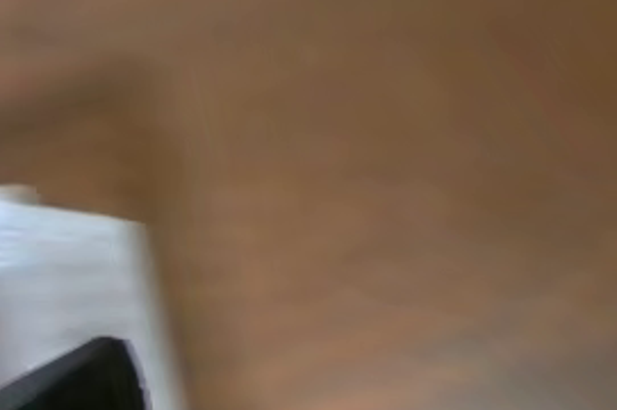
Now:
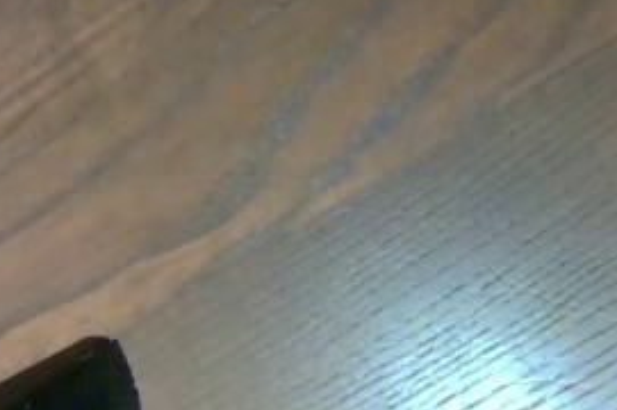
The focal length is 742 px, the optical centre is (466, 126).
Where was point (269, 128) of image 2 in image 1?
[520, 277]
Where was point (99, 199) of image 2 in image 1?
[382, 308]
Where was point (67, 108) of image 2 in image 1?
[375, 238]
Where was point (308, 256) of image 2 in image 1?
[531, 377]
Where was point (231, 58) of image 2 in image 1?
[502, 223]
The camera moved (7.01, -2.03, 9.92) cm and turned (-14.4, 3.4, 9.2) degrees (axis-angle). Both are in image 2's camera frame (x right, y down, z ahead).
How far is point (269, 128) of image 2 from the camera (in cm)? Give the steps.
Match in image 1: (520, 277)
Lens distortion: small
Corrected for the turn = (520, 277) rotated by (14.4, -3.4, -9.2) degrees = (483, 82)
Parallax in x = 483 - 269 = 214 px
Pixels from centre = 483 - 466 = 17 px
Depth = (focal length × move right - pixels from centre × move ahead) / parallax = (742 × 7.01 - 17 × 9.92) / 214 = (5201.42 - 168.64) / 214 = 5032.78 / 214 = 23.5 cm
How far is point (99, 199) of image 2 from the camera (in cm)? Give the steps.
Match in image 1: (382, 308)
Lens distortion: small
Corrected for the turn = (382, 308) rotated by (14.4, -3.4, -9.2) degrees = (355, 134)
Parallax in x = 355 - 99 = 256 px
Pixels from centre = 355 - 466 = -111 px
Depth = (focal length × move right - pixels from centre × move ahead) / parallax = (742 × 7.01 - (-111) × 9.92) / 256 = (5201.42 - (-1101.12)) / 256 = 6302.54 / 256 = 24.6 cm
